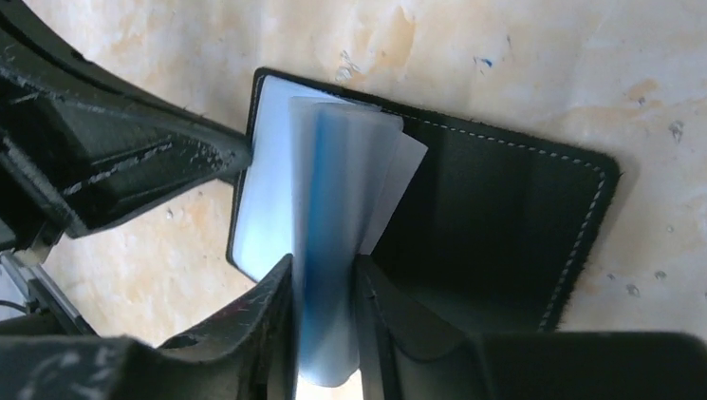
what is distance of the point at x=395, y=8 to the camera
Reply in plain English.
Around 5.9 in.

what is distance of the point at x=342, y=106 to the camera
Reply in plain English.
Around 5.6 in.

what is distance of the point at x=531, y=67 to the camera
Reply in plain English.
Around 4.8 in.

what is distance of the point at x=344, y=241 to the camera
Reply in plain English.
Around 5.3 in.

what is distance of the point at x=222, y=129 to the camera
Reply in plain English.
Around 7.4 in.

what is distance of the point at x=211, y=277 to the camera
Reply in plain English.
Around 9.7 in.

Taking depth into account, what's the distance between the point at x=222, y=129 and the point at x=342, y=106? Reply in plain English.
About 2.8 in apart.

